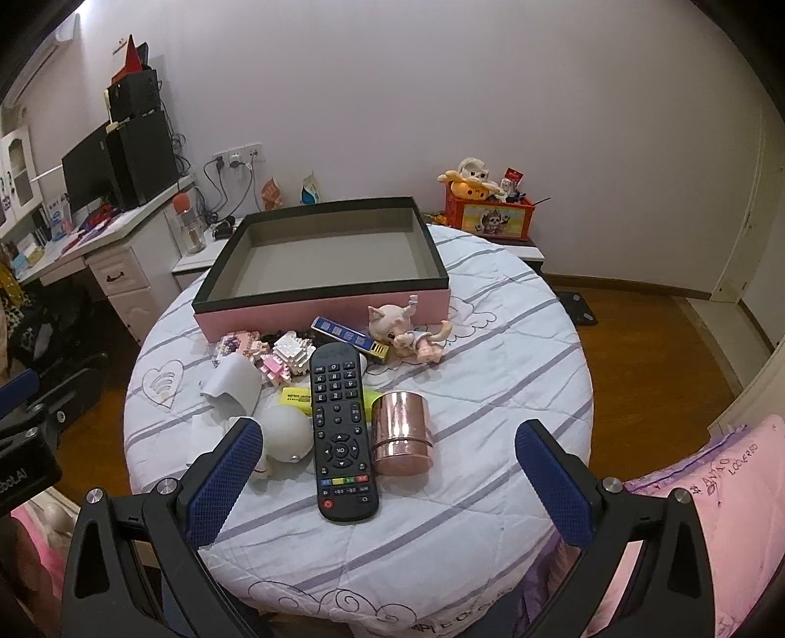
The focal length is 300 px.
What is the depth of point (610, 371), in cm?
110.6
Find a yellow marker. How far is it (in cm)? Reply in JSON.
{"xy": [297, 396], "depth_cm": 25.5}
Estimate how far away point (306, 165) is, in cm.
108.4
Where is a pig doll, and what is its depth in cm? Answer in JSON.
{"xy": [407, 332], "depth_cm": 28.1}
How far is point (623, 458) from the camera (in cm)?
82.2
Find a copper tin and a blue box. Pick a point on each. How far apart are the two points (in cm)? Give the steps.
Copper tin: pixel (403, 432), depth ~ 20.4 cm
Blue box: pixel (346, 336), depth ~ 28.7 cm
Difference across the image ~ 8.3 cm
Depth difference = 28.7 - 20.4 = 8.3 cm
Straight-line distance = sqrt(difference across the image**2 + depth difference**2) = sqrt(8.3**2 + 8.3**2) = 11.7 cm
